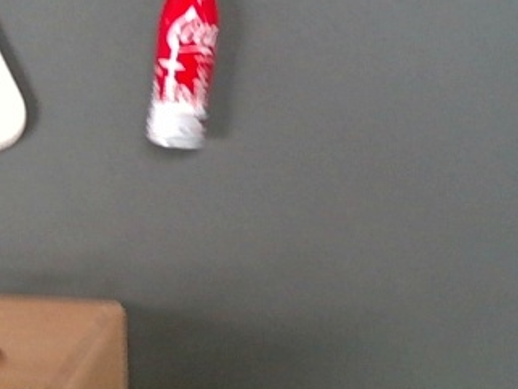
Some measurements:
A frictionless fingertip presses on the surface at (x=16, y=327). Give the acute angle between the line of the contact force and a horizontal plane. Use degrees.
3
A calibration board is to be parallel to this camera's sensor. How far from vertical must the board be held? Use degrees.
76
